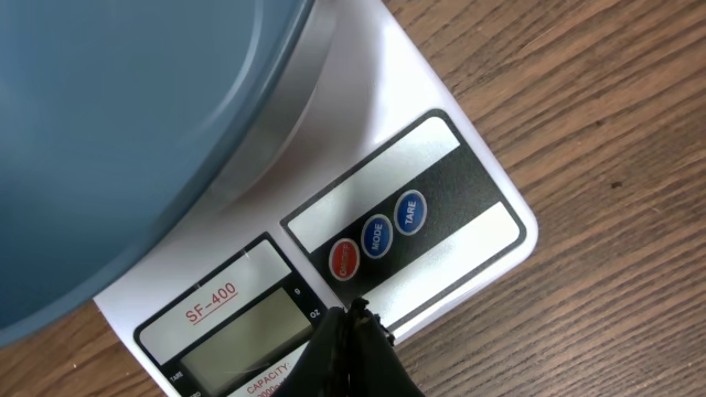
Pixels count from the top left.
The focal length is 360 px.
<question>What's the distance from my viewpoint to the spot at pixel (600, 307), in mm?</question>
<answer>Approximately 135mm.</answer>
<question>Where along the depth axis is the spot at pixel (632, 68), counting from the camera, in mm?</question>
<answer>Approximately 132mm.</answer>
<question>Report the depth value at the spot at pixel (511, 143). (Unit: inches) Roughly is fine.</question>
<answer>Approximately 5in.</answer>
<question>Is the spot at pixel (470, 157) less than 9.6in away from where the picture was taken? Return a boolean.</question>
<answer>True</answer>
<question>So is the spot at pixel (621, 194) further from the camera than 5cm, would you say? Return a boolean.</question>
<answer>True</answer>
